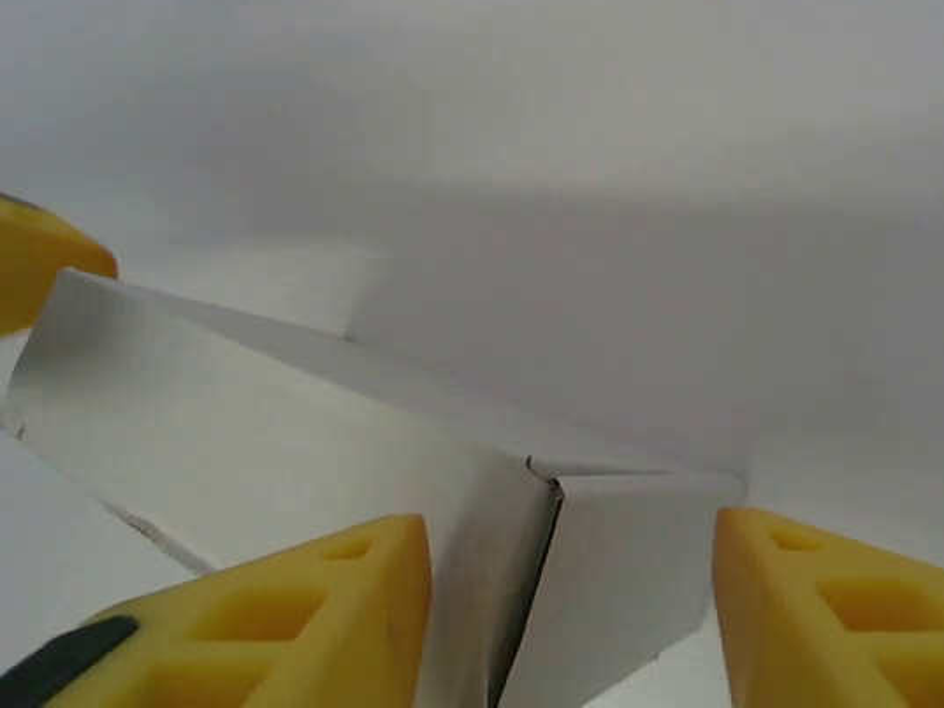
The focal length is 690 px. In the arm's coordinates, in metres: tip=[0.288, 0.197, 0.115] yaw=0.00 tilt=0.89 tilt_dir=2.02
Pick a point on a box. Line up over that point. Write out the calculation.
Box: at (239, 434)
Spot straight below the gripper: (577, 545)
Offset right in the image ≈ -0.061 m
Offset up in the image ≈ 0.018 m
Image right, in the arm's axes = (cos(yaw), sin(yaw)) = (cos(0.00), sin(0.00)) = (1.000, 0.000)
Image up, in the arm's axes = (-sin(yaw), cos(yaw)) = (0.000, 1.000)
Move = offset right · image right + offset up · image up = -0.061 · (1.000, 0.000) + 0.018 · (0.000, 1.000) = (-0.061, 0.018) m
New position = tip + move = (0.288, 0.197) + (-0.061, 0.018) = (0.227, 0.215) m
Length of the move = √((-0.061)² + 0.018²) = 0.064 m
Lined up to begin with (within 0.02 m)? 0.064 ≥ 0.02, so no
